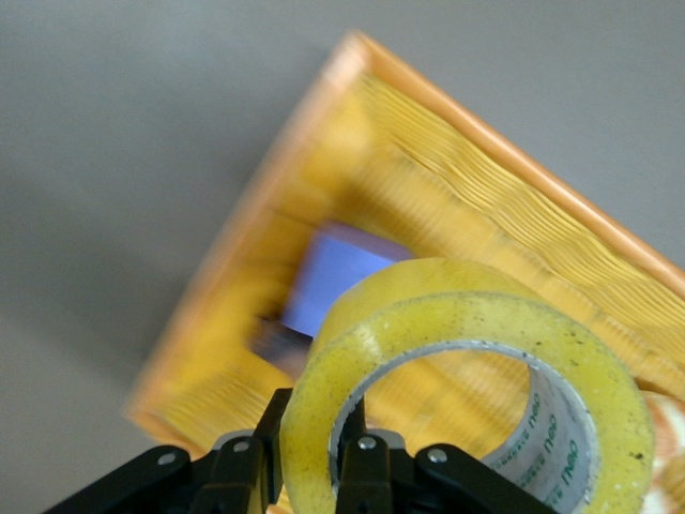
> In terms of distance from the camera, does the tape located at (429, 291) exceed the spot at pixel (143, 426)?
no
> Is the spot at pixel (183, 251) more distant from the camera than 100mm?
yes
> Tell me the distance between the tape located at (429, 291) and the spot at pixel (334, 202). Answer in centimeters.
Approximately 17.9cm.
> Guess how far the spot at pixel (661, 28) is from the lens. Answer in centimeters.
The spot at pixel (661, 28) sits about 25.2cm away.
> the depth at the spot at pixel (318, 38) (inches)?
Close to 10.7in.
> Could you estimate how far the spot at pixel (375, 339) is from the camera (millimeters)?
That's 114mm.
